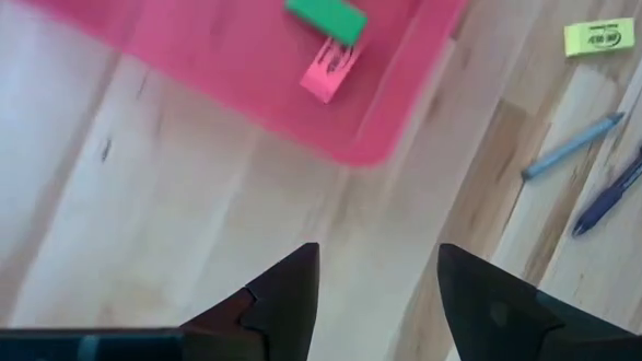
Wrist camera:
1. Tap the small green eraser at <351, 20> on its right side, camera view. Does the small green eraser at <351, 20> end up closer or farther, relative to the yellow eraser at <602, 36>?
Farther.
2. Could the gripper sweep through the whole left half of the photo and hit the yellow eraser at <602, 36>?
No.
